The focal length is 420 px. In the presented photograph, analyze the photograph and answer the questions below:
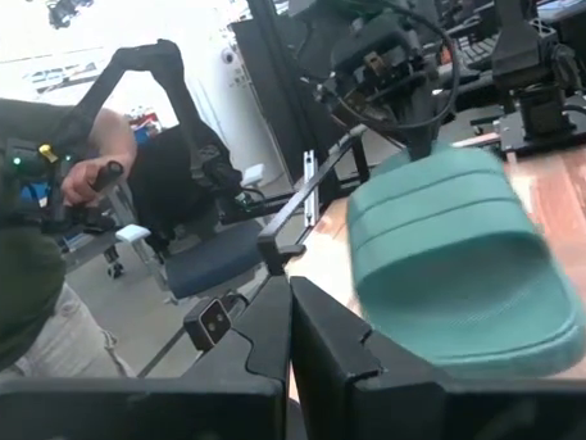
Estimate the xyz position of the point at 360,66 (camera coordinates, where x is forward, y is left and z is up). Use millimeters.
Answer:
(385, -60, 139)

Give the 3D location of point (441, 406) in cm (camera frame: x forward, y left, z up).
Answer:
(3.9, -1.3, -1.7)

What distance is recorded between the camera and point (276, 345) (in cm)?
6.7

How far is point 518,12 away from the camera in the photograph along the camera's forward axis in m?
0.601

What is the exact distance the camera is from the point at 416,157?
15.53 inches

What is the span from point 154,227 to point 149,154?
31.4cm

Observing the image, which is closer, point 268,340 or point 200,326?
point 268,340

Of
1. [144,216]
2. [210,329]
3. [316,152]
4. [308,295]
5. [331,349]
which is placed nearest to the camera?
[331,349]

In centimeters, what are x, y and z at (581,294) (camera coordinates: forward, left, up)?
(36.0, -23.2, -6.0)

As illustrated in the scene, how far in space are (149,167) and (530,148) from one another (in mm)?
1442

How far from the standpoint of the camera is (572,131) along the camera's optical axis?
63.0 centimetres

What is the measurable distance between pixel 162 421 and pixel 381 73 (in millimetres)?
393

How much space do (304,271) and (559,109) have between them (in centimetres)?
43.5

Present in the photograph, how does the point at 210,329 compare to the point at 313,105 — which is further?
the point at 313,105

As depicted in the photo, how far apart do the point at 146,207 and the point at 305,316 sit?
5.813 feet

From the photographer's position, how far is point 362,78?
39.3cm

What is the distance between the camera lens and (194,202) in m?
1.790

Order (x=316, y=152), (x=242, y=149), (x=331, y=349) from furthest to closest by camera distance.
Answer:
(x=242, y=149), (x=316, y=152), (x=331, y=349)

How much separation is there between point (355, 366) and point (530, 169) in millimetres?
637

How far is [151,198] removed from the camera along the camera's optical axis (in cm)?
173.6

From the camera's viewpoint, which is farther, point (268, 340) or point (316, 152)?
point (316, 152)

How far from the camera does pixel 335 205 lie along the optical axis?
0.772 m

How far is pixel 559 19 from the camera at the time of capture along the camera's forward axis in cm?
93.5
